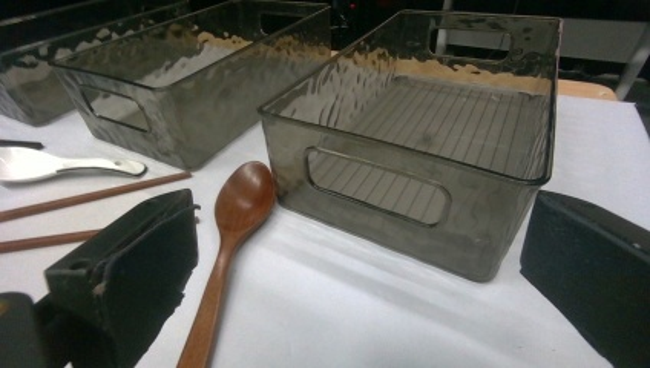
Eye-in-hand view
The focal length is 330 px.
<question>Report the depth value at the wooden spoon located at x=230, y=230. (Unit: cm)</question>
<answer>21.4 cm</answer>
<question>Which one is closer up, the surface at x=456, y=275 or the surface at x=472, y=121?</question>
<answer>the surface at x=456, y=275</answer>
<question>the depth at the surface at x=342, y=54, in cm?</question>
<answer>27.2 cm</answer>
